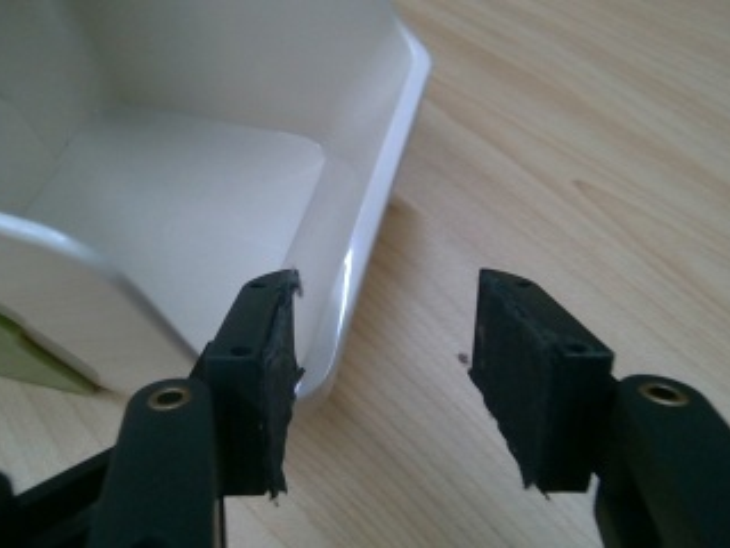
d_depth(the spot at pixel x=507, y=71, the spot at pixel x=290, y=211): 0.046 meters.
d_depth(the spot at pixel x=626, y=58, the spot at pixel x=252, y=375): 0.175 meters.
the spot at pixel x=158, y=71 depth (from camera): 0.206 meters.
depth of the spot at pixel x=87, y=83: 0.210 meters.
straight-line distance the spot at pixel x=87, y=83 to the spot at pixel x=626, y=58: 0.250 meters.
